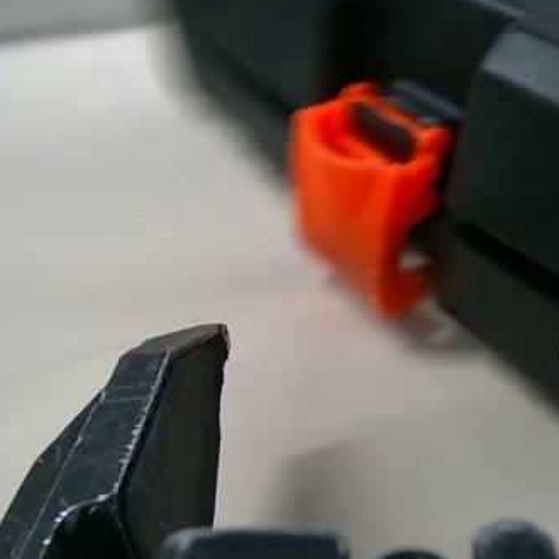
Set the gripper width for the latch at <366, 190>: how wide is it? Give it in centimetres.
approximately 2.9 cm
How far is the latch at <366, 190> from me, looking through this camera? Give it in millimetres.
approximately 118 mm
